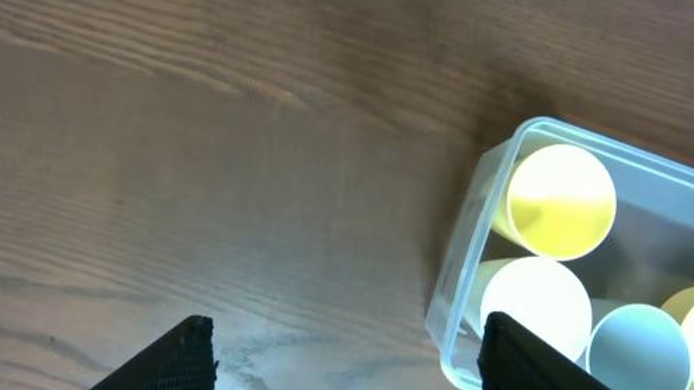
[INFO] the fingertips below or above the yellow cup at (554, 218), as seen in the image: Below
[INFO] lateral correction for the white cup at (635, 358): Right
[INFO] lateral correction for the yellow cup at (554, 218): Right
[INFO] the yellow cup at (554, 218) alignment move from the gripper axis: Right 16 centimetres, then down 10 centimetres
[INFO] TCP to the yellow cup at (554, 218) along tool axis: 21 centimetres
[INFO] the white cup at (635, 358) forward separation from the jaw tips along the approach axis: 17 centimetres
